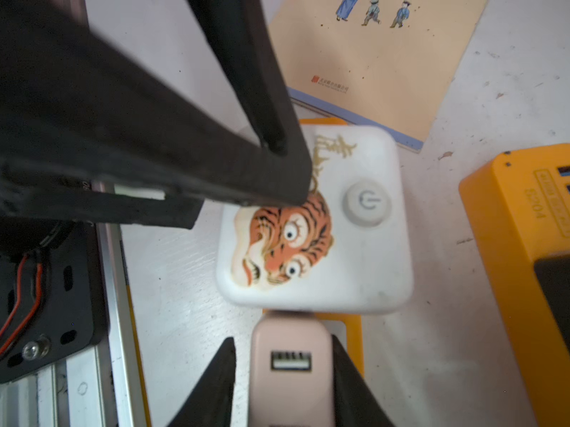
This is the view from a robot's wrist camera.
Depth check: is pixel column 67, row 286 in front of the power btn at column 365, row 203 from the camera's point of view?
No
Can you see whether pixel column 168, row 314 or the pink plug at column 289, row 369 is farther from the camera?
pixel column 168, row 314
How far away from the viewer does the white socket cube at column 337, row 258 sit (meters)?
0.068
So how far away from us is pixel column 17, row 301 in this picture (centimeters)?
14.8
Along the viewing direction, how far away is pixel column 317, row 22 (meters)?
0.214
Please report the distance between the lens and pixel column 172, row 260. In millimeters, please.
163
